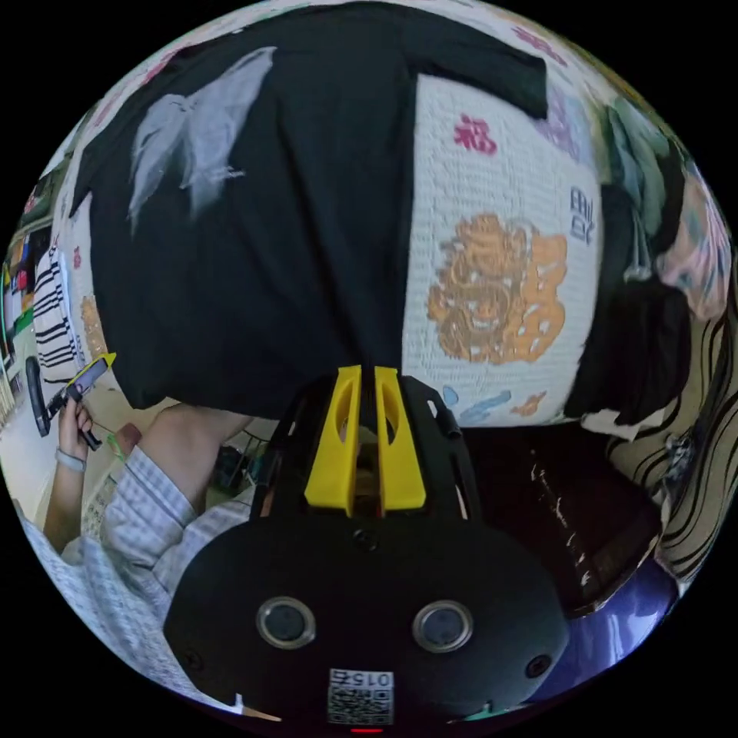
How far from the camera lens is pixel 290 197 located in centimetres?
11.9

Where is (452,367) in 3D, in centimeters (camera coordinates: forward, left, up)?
(19.0, -7.9, 0.5)

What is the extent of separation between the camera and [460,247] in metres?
0.139

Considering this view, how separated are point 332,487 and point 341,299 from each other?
13.4 centimetres

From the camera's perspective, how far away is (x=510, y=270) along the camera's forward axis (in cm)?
14.3

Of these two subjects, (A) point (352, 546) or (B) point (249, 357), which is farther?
(B) point (249, 357)

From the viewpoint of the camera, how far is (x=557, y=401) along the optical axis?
22.3cm

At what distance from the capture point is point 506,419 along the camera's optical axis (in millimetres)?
238

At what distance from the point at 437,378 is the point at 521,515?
0.274 m

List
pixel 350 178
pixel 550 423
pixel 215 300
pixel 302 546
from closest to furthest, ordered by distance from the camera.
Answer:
pixel 302 546
pixel 350 178
pixel 215 300
pixel 550 423

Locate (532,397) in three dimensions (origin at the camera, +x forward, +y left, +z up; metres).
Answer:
(0.214, -0.198, -0.029)

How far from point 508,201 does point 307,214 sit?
0.507ft

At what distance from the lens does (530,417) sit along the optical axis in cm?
23.9

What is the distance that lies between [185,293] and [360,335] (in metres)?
0.170

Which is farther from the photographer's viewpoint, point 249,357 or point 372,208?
point 249,357

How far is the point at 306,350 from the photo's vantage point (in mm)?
184

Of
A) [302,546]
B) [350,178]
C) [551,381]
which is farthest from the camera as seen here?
[551,381]

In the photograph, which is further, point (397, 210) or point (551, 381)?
point (551, 381)

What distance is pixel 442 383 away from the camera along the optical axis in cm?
19.9

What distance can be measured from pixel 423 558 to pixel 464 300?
17.1 centimetres

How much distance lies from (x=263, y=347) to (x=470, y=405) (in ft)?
0.701

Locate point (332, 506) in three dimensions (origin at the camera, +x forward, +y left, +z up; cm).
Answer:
(5.7, 1.0, -3.9)

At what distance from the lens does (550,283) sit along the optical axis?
0.144 meters
